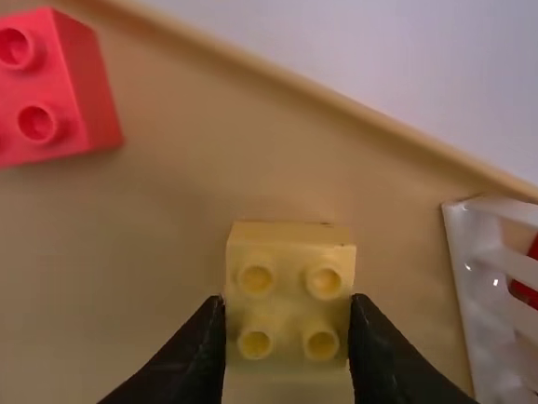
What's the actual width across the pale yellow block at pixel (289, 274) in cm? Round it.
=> 3 cm.
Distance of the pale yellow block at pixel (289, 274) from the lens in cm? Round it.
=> 9 cm.
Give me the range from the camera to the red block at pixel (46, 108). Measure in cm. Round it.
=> 8 cm.
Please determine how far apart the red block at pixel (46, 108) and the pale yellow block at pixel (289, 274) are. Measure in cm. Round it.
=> 7 cm.
